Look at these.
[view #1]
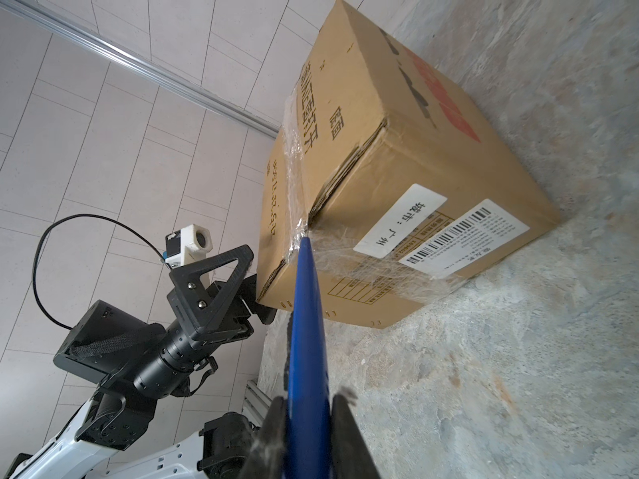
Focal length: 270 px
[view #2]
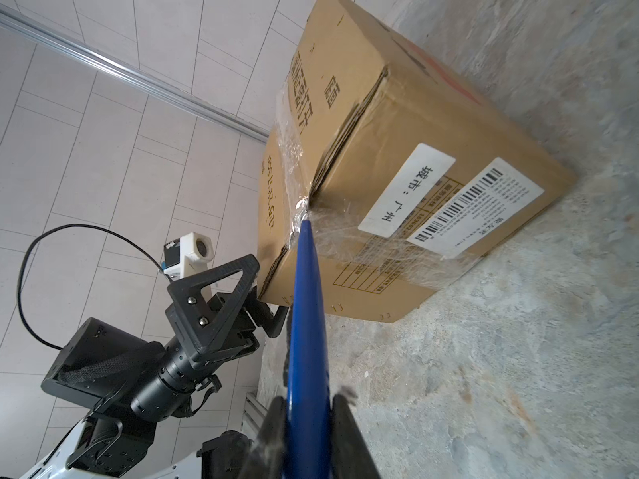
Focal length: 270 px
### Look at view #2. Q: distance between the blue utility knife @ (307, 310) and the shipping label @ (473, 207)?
Taking depth into account, the blue utility knife @ (307, 310) and the shipping label @ (473, 207) are 6.7 inches apart.

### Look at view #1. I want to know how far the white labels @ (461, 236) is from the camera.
The scene depth at the white labels @ (461, 236) is 8.7 inches.

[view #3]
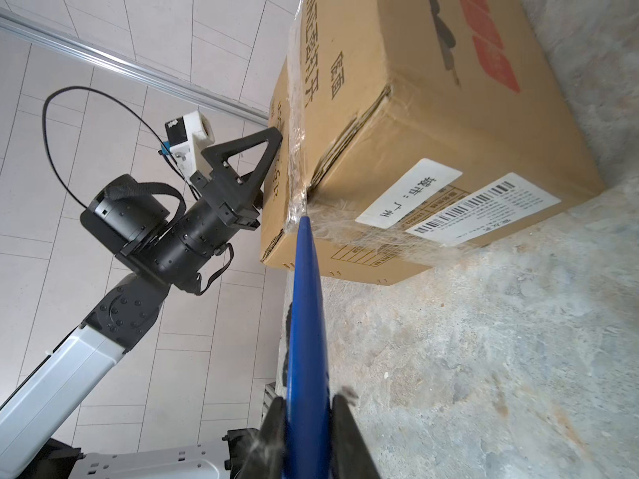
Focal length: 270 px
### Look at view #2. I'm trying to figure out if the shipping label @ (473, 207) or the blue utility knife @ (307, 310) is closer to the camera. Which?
Comparing how far the shipping label @ (473, 207) and the blue utility knife @ (307, 310) are from the camera, the nearer is the blue utility knife.

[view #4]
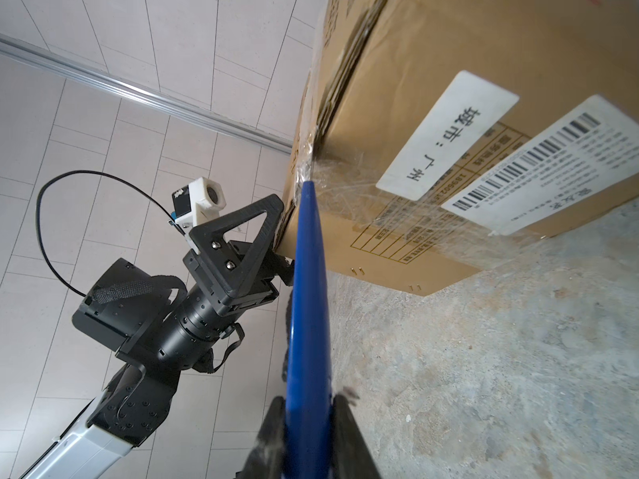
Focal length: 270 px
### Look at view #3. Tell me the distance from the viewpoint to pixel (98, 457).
The scene depth at pixel (98, 457) is 12.4 inches.

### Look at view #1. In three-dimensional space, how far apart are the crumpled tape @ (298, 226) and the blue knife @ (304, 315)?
The crumpled tape @ (298, 226) and the blue knife @ (304, 315) sit about 4.0 inches from each other.

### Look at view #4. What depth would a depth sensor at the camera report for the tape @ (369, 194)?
The image puts the tape @ (369, 194) at a depth of 7.2 inches.

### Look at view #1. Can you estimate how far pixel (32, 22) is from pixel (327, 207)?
The segment joining pixel (327, 207) and pixel (32, 22) has a length of 38.5 inches.

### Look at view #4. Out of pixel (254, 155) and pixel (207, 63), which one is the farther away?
Measured from the camera, the farther of pixel (254, 155) and pixel (207, 63) is pixel (254, 155).

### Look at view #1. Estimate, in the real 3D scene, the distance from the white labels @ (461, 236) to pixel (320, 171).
The distance separating the white labels @ (461, 236) and pixel (320, 171) is roughly 4.9 inches.

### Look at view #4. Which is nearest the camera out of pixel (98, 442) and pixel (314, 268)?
Looking at pixel (98, 442) and pixel (314, 268), what sits nearer the lens is pixel (314, 268).

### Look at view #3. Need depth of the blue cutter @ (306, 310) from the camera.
The distance between the lens and the blue cutter @ (306, 310) is 3.8 inches.

